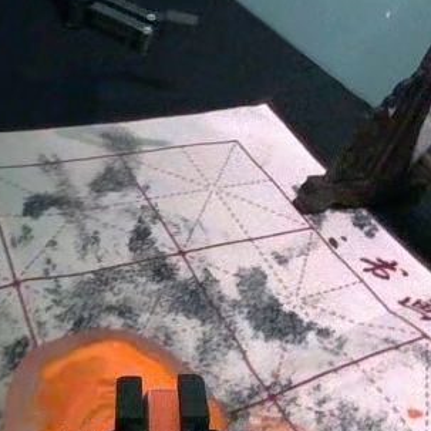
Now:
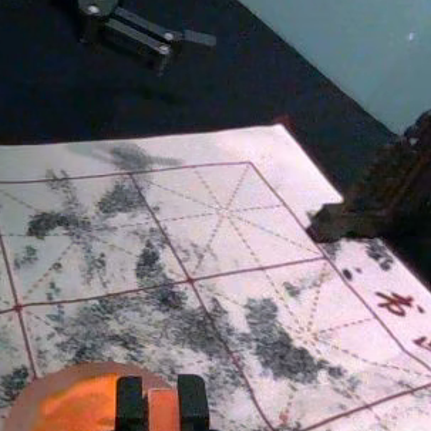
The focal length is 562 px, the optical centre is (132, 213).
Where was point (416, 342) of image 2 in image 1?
[400, 302]
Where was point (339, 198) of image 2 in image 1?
[323, 170]
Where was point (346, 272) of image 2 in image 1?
[332, 240]
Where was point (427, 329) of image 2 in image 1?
[411, 290]
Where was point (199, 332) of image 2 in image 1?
[192, 300]
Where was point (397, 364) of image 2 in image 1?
[383, 324]
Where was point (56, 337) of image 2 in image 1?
[54, 309]
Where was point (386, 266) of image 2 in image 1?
[370, 234]
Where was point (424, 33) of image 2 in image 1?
[401, 10]
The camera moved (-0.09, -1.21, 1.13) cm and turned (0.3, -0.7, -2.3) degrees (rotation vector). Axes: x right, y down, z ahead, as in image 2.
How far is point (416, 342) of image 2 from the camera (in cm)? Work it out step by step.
In image 1: (400, 302)
Lens distortion: small
Without the rotation = (400, 302) rotated by (-0.3, 0.7, 2.3) degrees = (405, 316)
Shift in y = 316 - 342 = -26 px
Pixels from centre = 316 - 213 = 103 px
Depth = (focal length × move down - pixels from centre × move ahead) / shift = (562 × (-1.21) - 103 × 1.13) / (-26) = (-680.02 - 116.39) / (-26) = -796.41 / (-26) = 30.6 cm
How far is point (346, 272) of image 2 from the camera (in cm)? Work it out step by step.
In image 1: (332, 240)
Lens distortion: small
Without the rotation = (332, 240) rotated by (-0.3, 0.7, 2.3) degrees = (339, 251)
Shift in y = 251 - 272 = -21 px
Pixels from centre = 251 - 213 = 38 px
Depth = (focal length × move down - pixels from centre × move ahead) / shift = (562 × (-1.21) - 38 × 1.13) / (-21) = (-680.02 - 42.94) / (-21) = -722.96 / (-21) = 34.4 cm
